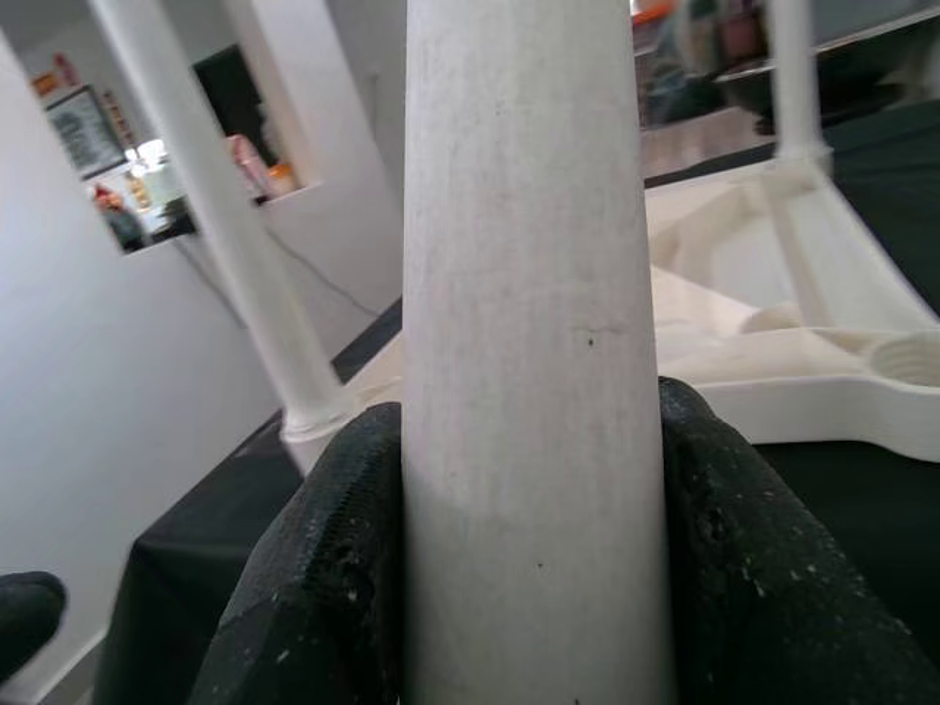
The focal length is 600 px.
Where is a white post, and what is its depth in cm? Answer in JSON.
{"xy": [539, 586], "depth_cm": 6.4}
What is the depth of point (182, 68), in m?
0.346
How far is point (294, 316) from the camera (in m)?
0.396
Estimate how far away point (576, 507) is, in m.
0.065
